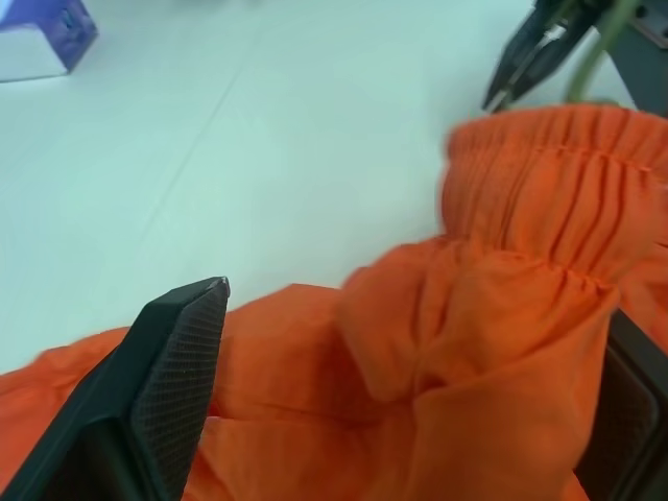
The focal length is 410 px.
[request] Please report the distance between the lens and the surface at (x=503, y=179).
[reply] approximately 0.079 meters
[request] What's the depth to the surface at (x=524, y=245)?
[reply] approximately 0.073 meters
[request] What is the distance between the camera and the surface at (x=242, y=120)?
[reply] approximately 0.396 meters
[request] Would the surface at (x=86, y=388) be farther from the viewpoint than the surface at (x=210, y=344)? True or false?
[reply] false
